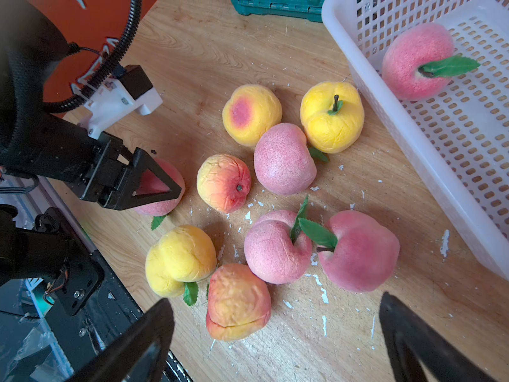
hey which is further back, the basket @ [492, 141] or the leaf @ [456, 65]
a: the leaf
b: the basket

b

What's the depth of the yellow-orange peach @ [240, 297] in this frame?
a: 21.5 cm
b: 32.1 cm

a

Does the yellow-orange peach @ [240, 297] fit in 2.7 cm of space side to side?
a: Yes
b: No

b

